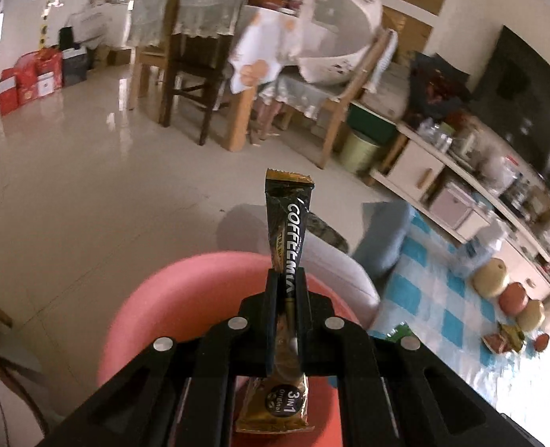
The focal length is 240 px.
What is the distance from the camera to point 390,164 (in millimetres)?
1282

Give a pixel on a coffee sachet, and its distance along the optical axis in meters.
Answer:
(288,233), 0.129 meters

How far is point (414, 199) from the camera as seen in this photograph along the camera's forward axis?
1256mm

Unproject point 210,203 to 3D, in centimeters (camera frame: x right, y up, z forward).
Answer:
(-26.5, 8.2, 96.8)

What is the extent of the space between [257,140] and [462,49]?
4.797 ft

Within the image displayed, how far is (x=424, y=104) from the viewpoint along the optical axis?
1028 mm

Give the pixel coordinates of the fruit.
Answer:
[508, 293]

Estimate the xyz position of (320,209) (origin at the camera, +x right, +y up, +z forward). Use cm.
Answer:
(21.6, 6.8, 113.7)

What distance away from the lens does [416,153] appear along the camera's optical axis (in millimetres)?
1128

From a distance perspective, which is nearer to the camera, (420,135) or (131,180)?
(131,180)

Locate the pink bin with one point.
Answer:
(171, 305)

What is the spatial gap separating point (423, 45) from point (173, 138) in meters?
1.62

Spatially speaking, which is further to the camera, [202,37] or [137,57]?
[137,57]

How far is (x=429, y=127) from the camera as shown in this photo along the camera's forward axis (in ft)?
3.34

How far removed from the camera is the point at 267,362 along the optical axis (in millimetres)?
66

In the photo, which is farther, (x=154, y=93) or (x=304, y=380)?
(x=154, y=93)

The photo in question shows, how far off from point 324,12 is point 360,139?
0.77m

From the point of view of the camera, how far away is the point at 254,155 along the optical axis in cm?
129.2

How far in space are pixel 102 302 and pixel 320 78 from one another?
1.31m

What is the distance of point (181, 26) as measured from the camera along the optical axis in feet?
2.56
